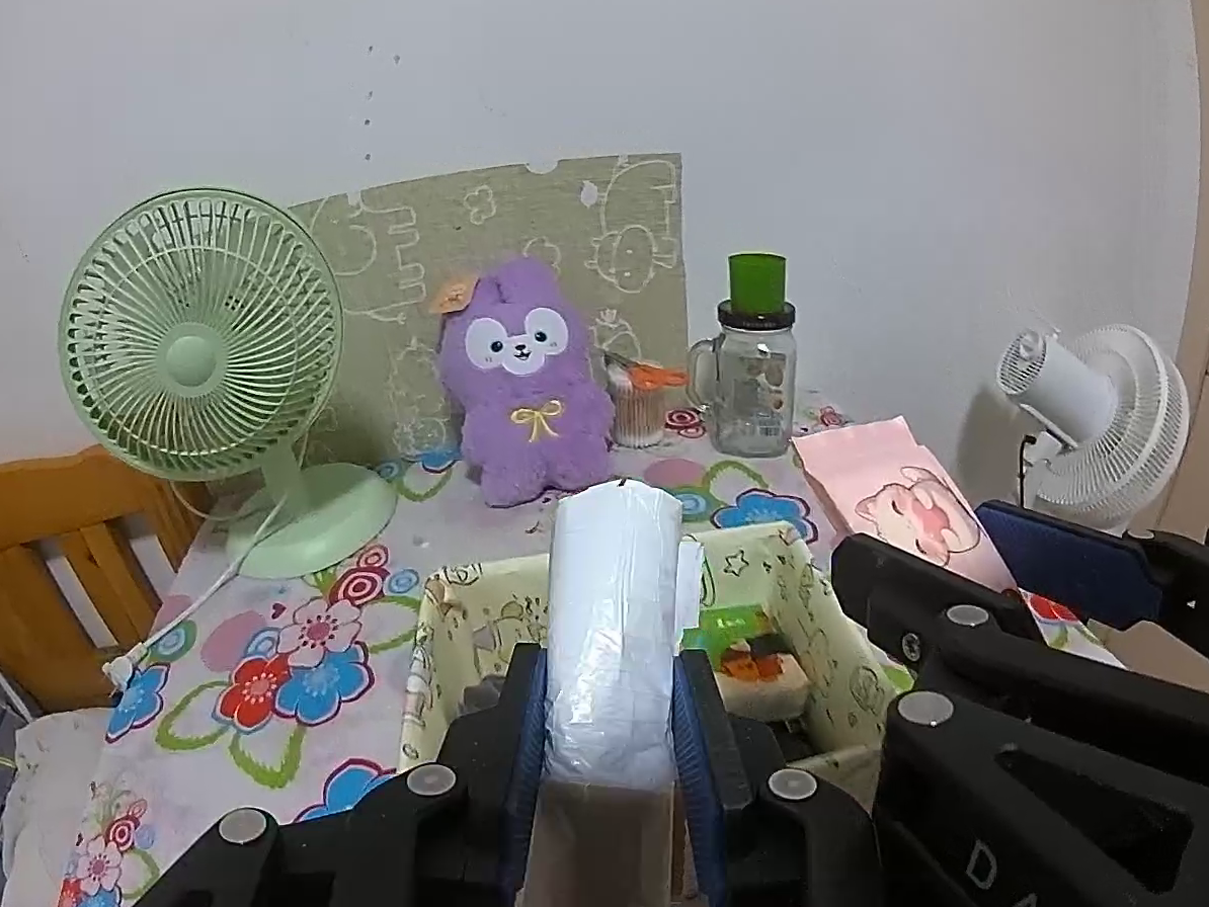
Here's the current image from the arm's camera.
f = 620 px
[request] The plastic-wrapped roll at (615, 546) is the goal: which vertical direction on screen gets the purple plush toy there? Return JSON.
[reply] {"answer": "down"}
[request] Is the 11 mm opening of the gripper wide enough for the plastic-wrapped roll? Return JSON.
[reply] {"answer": false}
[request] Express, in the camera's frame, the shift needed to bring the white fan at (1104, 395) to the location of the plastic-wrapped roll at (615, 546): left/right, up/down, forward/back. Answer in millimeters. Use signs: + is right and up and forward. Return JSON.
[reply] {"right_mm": -631, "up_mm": -144, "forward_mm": -467}
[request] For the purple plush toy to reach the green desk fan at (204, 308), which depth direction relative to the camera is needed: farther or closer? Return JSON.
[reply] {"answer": "closer"}
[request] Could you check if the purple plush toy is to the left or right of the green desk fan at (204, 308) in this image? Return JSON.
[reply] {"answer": "right"}
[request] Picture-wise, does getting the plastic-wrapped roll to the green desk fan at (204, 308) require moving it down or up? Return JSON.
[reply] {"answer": "up"}
